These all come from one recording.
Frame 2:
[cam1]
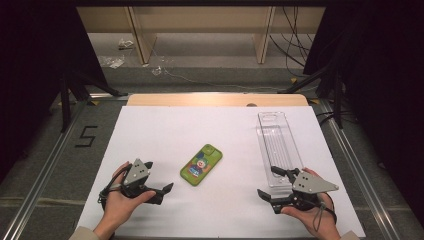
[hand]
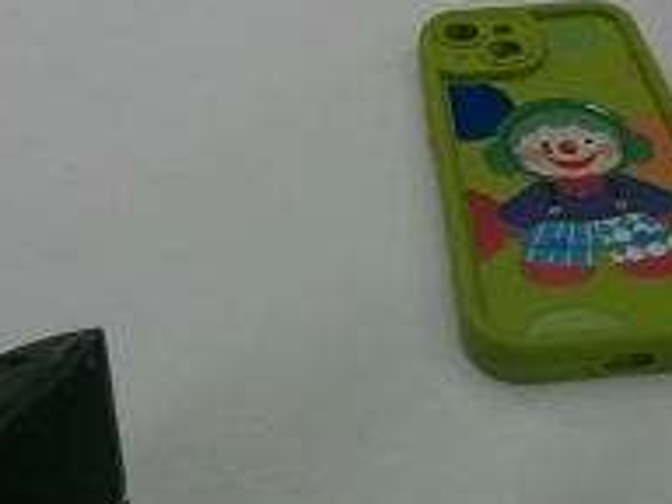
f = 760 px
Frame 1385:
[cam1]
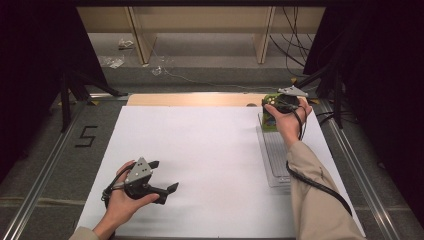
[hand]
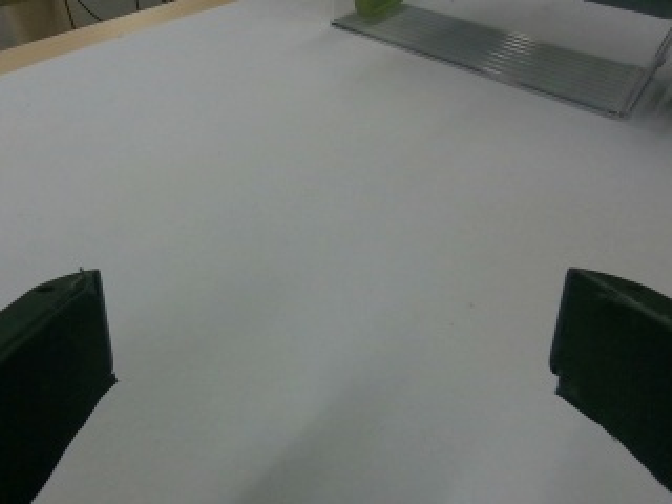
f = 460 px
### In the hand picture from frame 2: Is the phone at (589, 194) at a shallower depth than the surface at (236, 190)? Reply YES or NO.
YES

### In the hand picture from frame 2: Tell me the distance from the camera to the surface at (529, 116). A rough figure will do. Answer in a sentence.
The distance between the lens and the surface at (529, 116) is 23 centimetres.

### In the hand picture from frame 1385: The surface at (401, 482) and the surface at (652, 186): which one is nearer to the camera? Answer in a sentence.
The nearer to the camera, of the surface at (401, 482) and the surface at (652, 186), is the surface at (401, 482).

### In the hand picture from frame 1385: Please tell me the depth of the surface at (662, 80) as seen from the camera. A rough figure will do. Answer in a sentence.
In camera coordinates, the surface at (662, 80) has a depth of 39 centimetres.

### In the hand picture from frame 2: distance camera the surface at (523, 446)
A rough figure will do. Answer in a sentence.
Looking through the camera, the surface at (523, 446) is about 17 centimetres away.

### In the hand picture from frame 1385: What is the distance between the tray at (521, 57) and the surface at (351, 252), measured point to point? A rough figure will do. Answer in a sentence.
A straight line from the tray at (521, 57) to the surface at (351, 252) would be 28 centimetres long.

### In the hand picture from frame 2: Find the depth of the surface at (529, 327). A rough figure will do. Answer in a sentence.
From the lens, the surface at (529, 327) is about 18 centimetres away.

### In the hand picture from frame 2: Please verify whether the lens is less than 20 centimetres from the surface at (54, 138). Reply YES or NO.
NO

